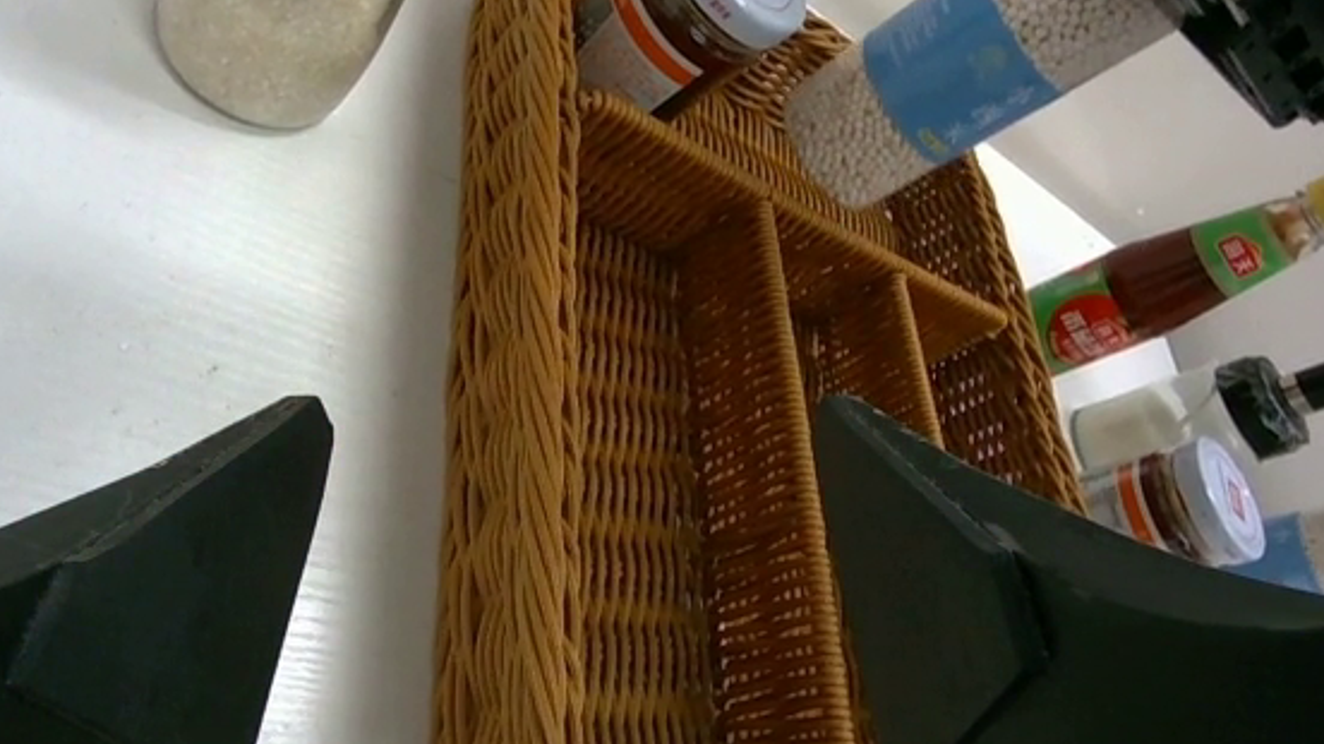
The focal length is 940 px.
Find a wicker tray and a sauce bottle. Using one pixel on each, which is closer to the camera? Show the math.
Wicker tray: at (648, 714), depth ~ 28.5 cm
Sauce bottle: at (1145, 289), depth ~ 48.5 cm
Depths: 28.5 < 48.5
Closer: wicker tray
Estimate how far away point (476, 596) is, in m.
0.252
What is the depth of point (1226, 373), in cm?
53.7
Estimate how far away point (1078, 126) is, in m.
0.743
